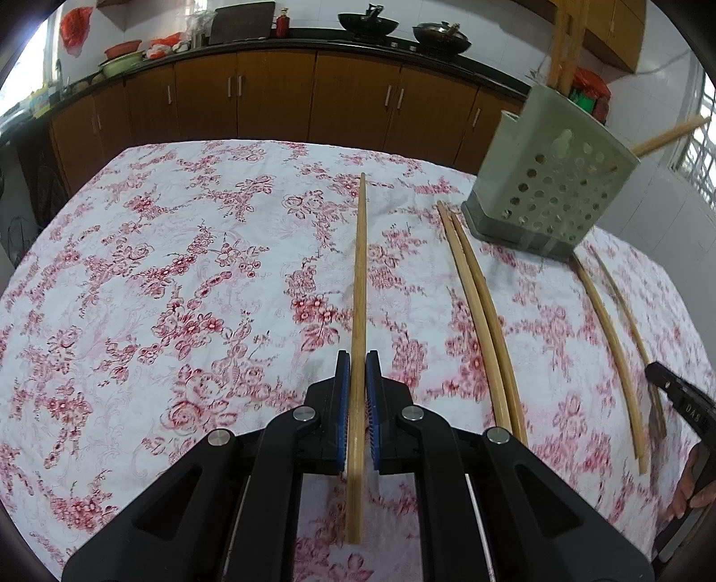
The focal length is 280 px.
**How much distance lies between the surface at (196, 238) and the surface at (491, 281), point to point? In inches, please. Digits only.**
8.5

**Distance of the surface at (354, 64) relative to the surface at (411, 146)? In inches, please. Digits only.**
20.0

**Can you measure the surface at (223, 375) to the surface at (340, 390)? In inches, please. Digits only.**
2.5

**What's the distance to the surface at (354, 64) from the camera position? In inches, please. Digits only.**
36.3

